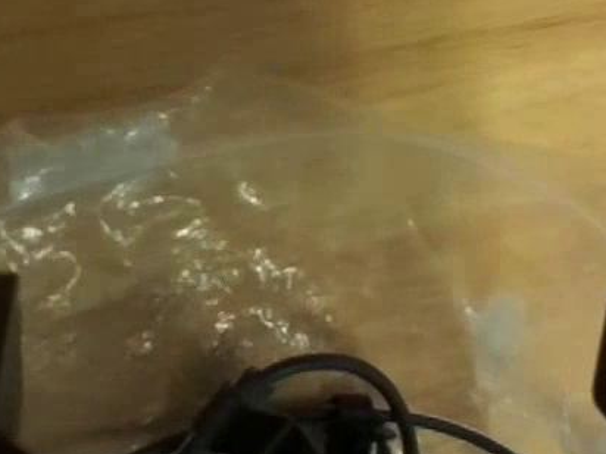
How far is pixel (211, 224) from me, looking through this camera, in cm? The camera is 27.8 cm from pixel (211, 224).
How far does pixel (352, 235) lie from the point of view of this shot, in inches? 11.7 in, roughly.
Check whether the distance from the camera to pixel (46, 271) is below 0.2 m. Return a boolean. false
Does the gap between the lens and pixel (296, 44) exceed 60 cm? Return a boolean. false
